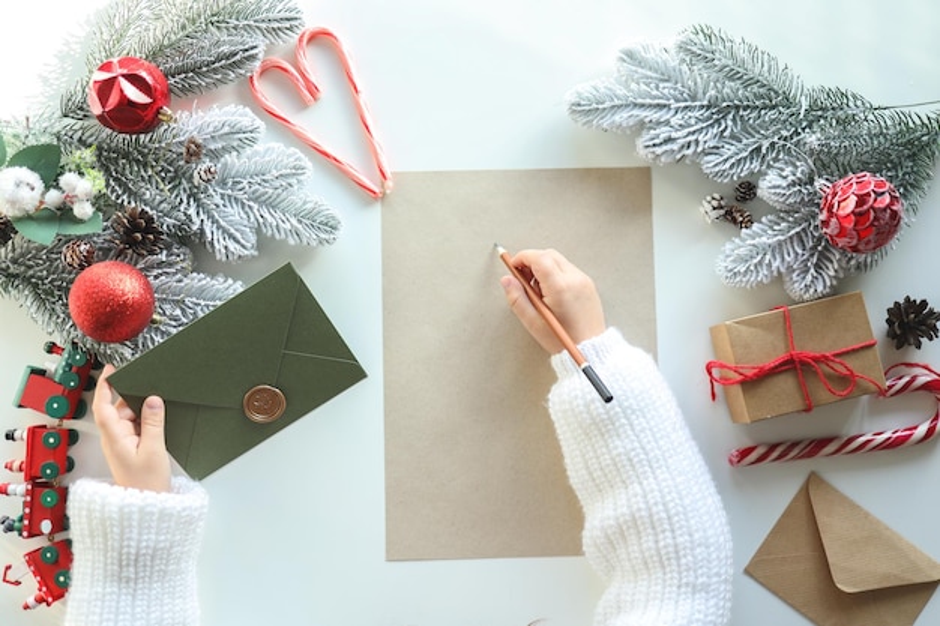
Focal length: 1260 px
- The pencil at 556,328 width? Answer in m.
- 0.008 m
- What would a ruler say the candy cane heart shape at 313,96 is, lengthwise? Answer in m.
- 0.131 m
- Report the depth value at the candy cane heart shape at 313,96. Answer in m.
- 0.949 m
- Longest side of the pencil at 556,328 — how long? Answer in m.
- 0.139 m
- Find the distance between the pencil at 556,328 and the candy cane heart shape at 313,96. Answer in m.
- 0.254 m
